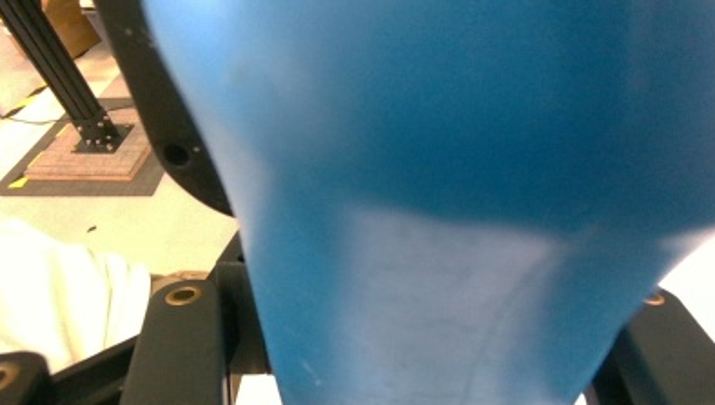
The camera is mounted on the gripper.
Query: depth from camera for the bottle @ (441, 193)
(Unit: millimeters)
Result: 40 mm
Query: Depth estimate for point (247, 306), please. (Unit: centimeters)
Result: 8.3 cm
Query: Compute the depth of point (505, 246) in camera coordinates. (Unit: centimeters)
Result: 4.4 cm
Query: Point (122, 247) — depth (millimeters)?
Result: 1128 mm
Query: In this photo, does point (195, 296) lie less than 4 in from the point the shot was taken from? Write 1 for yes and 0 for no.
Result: 1
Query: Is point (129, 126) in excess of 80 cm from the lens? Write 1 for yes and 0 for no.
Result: 1
